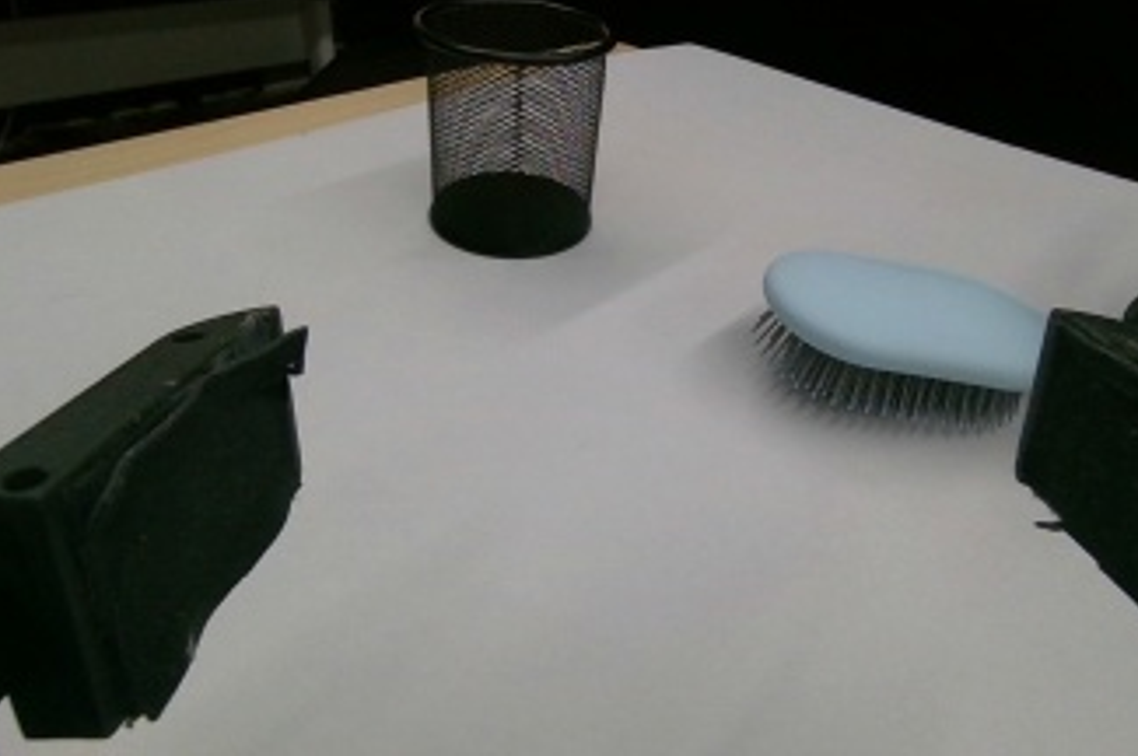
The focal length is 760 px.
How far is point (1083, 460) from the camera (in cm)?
8.1
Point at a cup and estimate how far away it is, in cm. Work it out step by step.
Position in the image: (523, 159)
Endpoints: (432, 127), (597, 127)
Span in the image = 597 - 432 = 165 px
Actual span: about 7.4 cm
Distance = focal length * actual span / span in the image = 760 * 7.4 / 165 = 34.1 cm
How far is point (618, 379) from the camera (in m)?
0.30
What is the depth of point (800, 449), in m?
0.28
